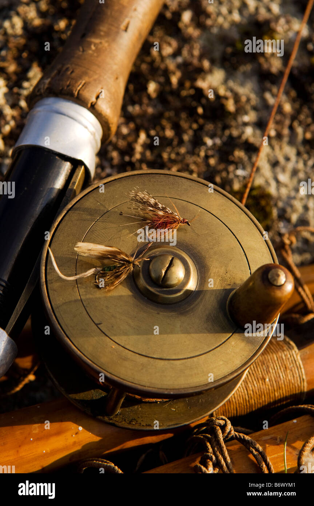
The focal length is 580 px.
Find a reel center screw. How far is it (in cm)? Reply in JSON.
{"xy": [167, 271], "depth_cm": 19.5}
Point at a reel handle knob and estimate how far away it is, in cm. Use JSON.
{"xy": [261, 295], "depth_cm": 18.1}
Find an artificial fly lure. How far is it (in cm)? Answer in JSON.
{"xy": [108, 267], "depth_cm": 19.7}
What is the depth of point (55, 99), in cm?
23.0
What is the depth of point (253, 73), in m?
0.331
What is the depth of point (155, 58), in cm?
32.0
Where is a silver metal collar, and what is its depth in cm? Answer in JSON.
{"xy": [63, 130], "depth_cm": 22.4}
